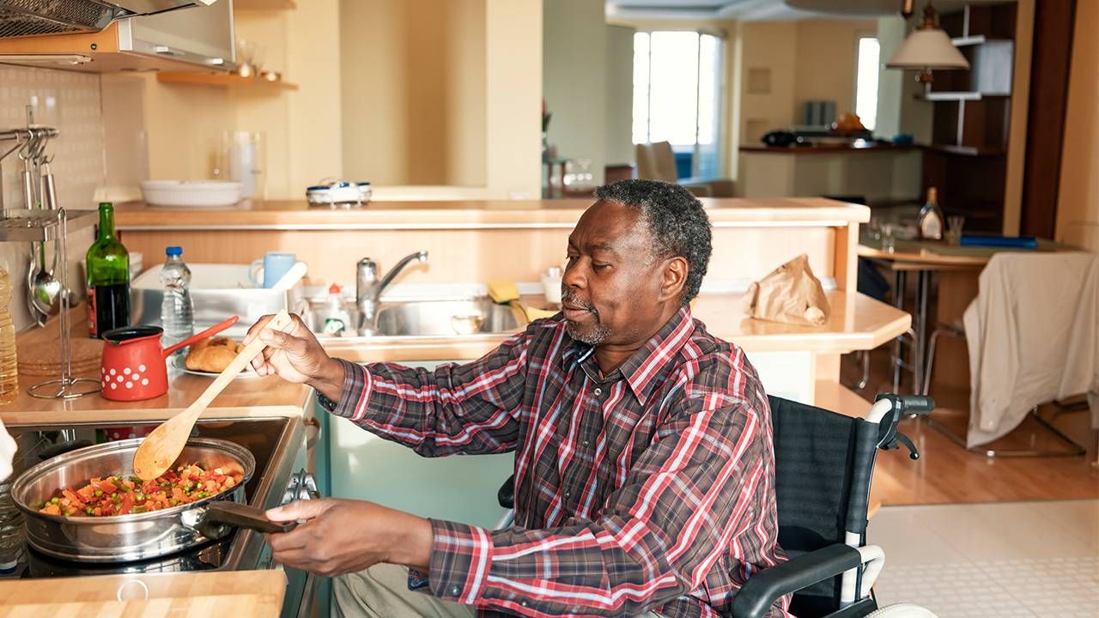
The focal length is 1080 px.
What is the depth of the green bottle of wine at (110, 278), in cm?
250.6
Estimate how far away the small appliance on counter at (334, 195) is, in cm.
323.6
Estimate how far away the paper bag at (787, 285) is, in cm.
285.5
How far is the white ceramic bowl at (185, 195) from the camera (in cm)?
310.5
